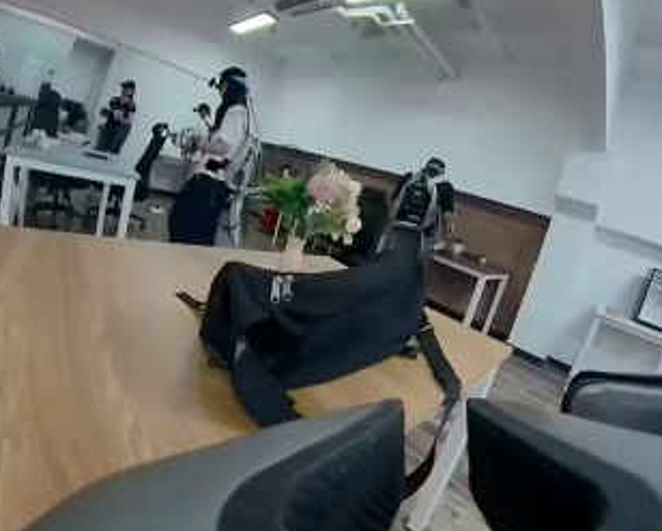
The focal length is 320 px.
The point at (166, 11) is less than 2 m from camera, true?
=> no
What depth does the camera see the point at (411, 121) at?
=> about 3.64 m
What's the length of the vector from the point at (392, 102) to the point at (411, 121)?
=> about 0.44 m
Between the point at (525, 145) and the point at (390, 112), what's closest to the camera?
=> the point at (525, 145)
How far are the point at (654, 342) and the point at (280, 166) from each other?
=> about 5.34 m
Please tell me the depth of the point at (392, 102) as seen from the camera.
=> about 3.83 m
